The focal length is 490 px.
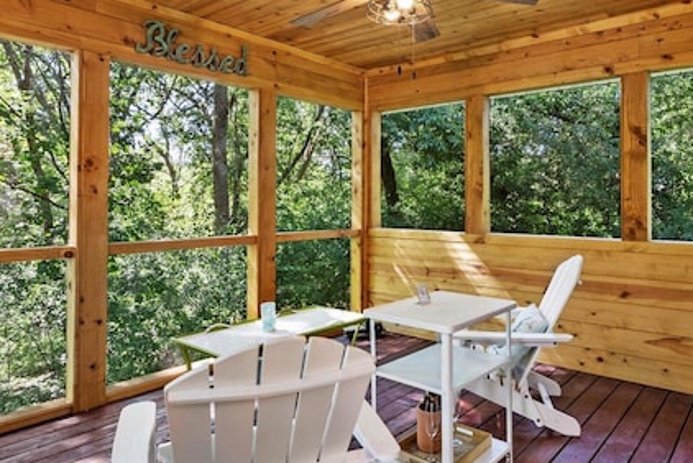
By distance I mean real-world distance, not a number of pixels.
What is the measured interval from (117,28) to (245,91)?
131cm

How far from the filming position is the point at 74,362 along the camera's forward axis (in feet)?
11.2

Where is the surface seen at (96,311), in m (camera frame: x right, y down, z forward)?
(-1.60, 0.50, 3.48)

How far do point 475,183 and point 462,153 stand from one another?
0.43m

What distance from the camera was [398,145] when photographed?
5326 mm

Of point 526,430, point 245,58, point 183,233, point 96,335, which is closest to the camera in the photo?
point 526,430

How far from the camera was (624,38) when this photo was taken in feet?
11.1

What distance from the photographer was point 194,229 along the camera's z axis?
16.4 feet

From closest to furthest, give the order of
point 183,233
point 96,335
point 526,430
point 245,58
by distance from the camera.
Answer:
point 526,430 → point 96,335 → point 245,58 → point 183,233

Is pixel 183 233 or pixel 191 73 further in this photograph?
pixel 183 233

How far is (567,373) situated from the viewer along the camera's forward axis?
148 inches

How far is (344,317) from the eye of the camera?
3312mm

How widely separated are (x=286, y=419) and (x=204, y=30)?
3.42 meters

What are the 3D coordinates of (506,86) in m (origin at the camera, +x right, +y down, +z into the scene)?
(1.40, -1.27, 4.09)

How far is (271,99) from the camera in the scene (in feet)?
14.3

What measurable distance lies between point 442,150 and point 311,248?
173 cm

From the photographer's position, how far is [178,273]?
4552 millimetres

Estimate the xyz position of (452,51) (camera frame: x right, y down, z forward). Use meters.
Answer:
(0.99, -1.68, 4.39)

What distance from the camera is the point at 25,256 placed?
3.23 m

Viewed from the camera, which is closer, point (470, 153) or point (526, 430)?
point (526, 430)

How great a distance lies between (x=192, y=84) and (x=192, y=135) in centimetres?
51

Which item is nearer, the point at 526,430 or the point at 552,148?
the point at 526,430

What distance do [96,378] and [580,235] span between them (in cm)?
371
